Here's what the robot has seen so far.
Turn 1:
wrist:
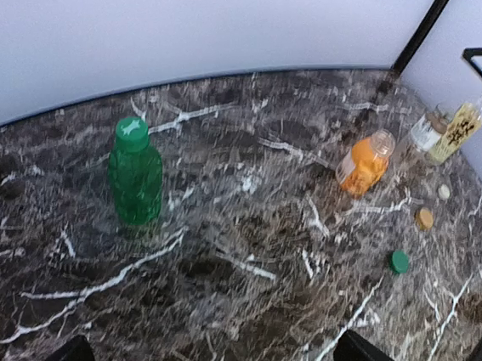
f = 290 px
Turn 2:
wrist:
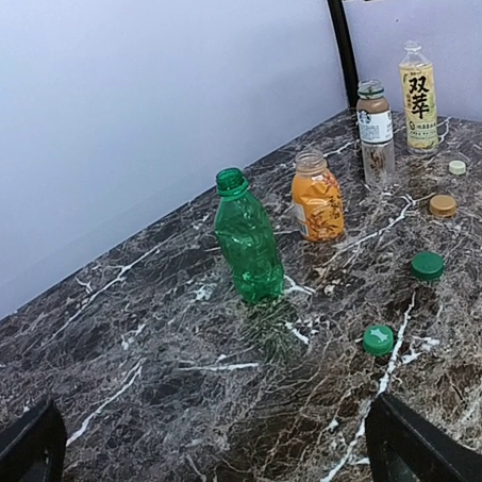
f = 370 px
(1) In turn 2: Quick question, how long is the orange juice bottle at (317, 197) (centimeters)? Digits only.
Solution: 12.5
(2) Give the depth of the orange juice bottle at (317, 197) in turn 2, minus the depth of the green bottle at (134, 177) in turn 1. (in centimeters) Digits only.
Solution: 16.3
